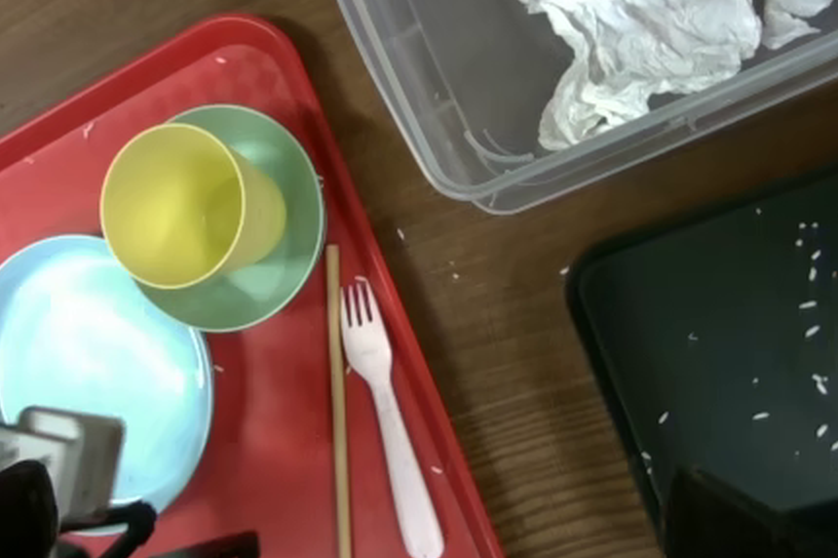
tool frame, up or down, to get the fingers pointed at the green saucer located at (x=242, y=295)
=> Down
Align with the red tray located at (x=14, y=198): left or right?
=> Left
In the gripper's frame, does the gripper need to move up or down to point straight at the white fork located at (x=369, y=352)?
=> Down
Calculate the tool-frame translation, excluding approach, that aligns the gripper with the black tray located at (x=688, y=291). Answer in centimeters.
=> Right 16.8 centimeters, then down 7.6 centimeters
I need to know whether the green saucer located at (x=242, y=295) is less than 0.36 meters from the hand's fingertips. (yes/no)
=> Yes
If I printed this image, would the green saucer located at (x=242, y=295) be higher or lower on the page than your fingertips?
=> Higher
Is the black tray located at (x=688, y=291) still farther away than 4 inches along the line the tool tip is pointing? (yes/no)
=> Yes
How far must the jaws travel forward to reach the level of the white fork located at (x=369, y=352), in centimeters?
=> 22.8 centimeters
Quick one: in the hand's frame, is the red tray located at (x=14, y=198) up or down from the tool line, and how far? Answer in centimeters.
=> Down 6.4 centimeters
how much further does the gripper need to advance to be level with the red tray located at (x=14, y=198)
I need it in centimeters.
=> 32.6 centimeters
